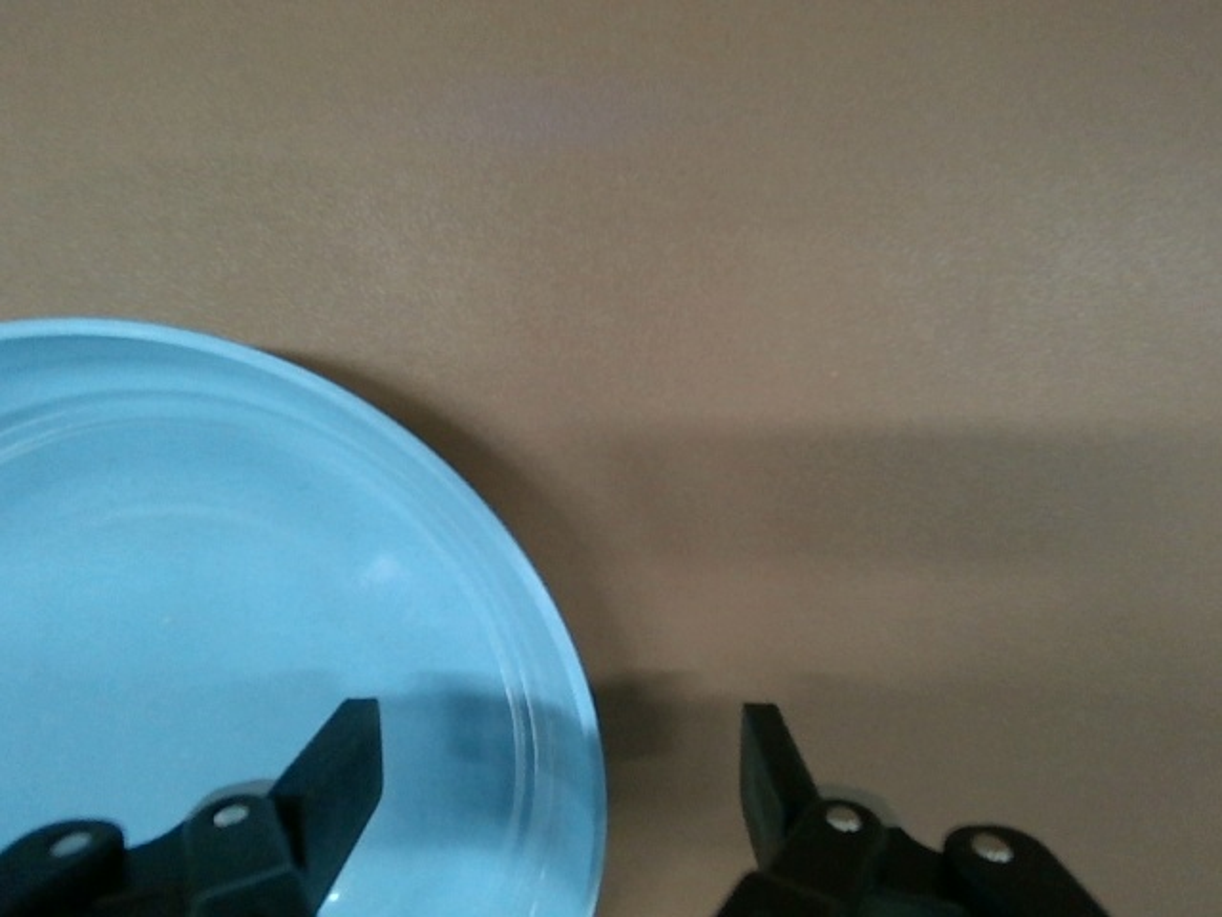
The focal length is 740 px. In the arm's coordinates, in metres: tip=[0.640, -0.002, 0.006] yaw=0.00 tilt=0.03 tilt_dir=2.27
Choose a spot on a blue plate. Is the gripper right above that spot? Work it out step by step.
Blue plate: at (230, 610)
Spot straight below the gripper: (567, 730)
Gap right in the image ~ -0.078 m
Gap up in the image ~ 0.026 m
Image right, in the arm's axes = (cos(yaw), sin(yaw)) = (cos(0.00), sin(0.00)) = (1.000, 0.000)
Image up, in the arm's axes = (-sin(yaw), cos(yaw)) = (0.000, 1.000)
Move = gap right * image right + gap up * image up = -0.078 * (1.000, 0.000) + 0.026 * (0.000, 1.000) = (-0.078, 0.026) m
Target = tip + move = (0.640, -0.002) + (-0.078, 0.026) = (0.562, 0.024) m
Length of the move = sqrt((-0.078)**2 + 0.026**2) = 0.082 m
Lined up (within 0.02 m)? 0.082 >= 0.02, so no
